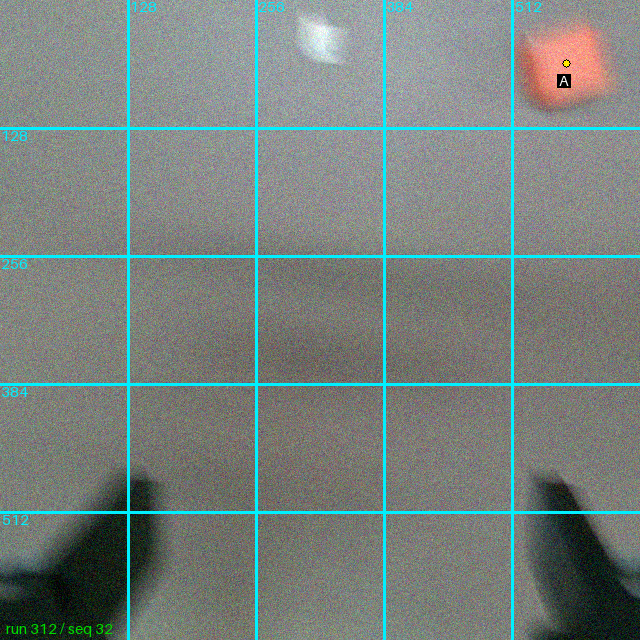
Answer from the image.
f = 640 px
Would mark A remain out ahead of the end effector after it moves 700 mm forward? nope
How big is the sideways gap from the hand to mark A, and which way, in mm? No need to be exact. right by 147
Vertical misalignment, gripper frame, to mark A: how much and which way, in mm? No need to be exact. up by 177
